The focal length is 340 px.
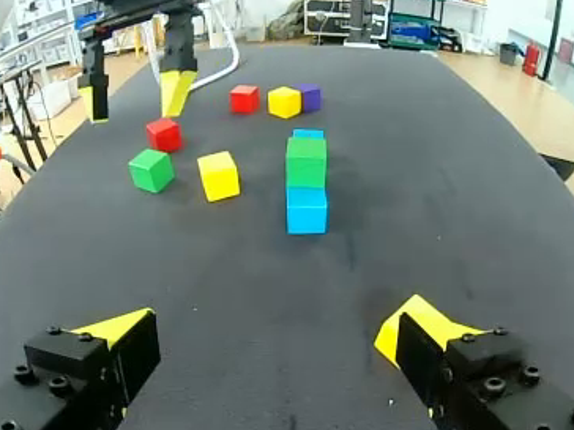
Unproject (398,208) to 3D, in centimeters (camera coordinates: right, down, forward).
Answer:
(9.9, -0.5, 28.6)

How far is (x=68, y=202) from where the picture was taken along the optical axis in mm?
299

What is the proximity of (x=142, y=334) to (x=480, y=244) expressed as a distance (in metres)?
0.261

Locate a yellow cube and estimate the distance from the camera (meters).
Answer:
(216, 174), 0.281 meters

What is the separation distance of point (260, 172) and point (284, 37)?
4154mm

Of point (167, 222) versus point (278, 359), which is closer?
point (278, 359)

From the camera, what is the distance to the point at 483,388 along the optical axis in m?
0.057

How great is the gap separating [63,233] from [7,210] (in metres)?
0.123

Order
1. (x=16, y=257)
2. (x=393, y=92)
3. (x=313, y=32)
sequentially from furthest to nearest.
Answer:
(x=313, y=32) → (x=393, y=92) → (x=16, y=257)

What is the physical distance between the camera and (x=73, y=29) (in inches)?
120.27

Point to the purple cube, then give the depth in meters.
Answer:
(311, 96), 0.422 meters

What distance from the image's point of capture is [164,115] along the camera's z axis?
24.4cm

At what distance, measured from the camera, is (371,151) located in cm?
35.5

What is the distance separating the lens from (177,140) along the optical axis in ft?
1.190

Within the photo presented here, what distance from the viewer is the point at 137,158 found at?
0.302 meters

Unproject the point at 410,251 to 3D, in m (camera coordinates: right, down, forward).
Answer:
(0.097, 0.029, 0.248)

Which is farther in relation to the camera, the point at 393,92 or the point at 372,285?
the point at 393,92

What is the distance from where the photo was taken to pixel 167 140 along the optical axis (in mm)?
354

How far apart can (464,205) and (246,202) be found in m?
0.205
